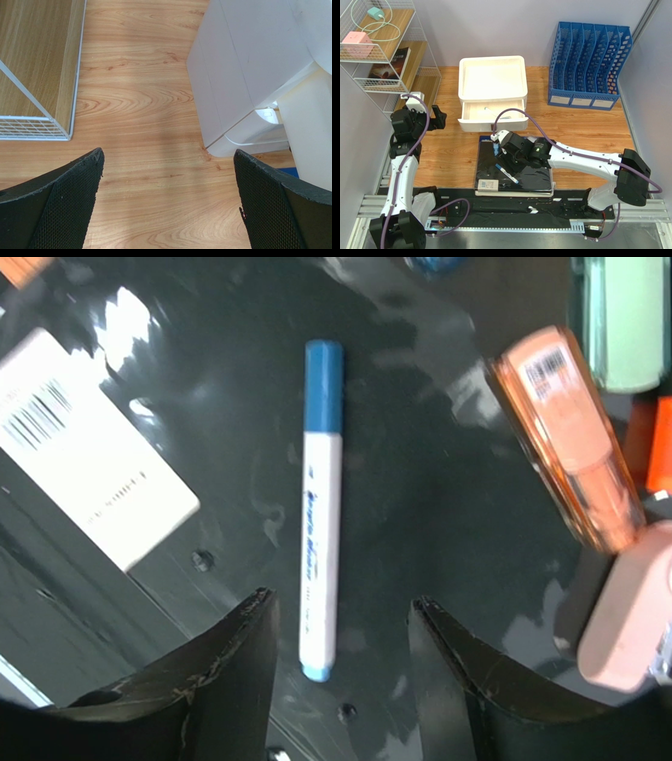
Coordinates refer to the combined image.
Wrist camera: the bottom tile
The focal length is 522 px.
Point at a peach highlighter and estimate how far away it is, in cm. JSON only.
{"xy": [562, 438], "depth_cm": 18.0}
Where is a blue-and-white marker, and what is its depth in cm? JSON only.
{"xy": [320, 511], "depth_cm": 18.9}
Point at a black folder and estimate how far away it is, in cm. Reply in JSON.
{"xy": [441, 523], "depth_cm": 20.4}
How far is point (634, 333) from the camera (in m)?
0.170
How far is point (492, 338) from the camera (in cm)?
18.6
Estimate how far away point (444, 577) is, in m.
0.210
